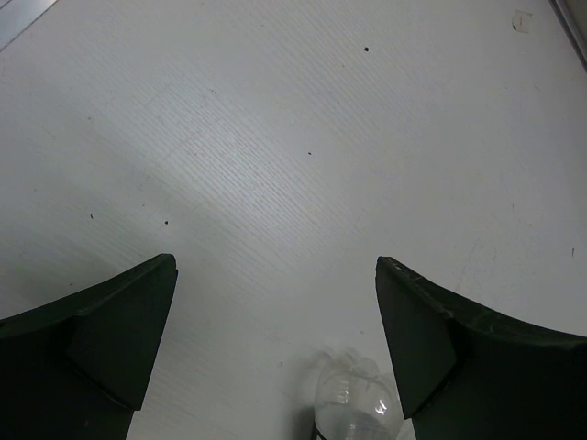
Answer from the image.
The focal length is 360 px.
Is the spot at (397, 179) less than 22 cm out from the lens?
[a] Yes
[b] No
b
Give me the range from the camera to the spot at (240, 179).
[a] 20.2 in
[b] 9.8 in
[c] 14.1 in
b
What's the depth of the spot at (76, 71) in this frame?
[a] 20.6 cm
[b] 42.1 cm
a
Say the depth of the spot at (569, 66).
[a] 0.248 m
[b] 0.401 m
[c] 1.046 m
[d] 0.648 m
b
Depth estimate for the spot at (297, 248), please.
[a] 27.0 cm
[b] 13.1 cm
a
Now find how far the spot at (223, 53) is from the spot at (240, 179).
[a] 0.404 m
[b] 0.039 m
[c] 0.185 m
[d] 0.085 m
d
